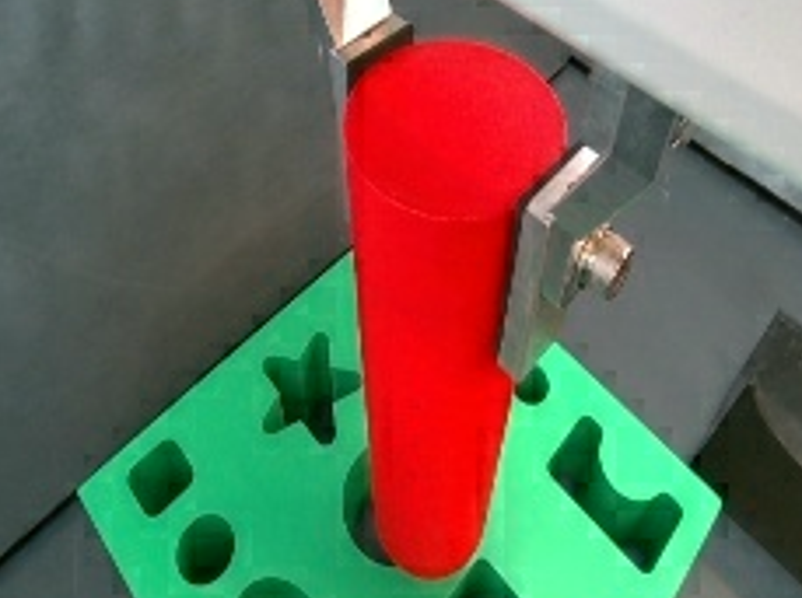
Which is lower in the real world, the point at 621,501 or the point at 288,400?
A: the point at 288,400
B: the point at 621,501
A
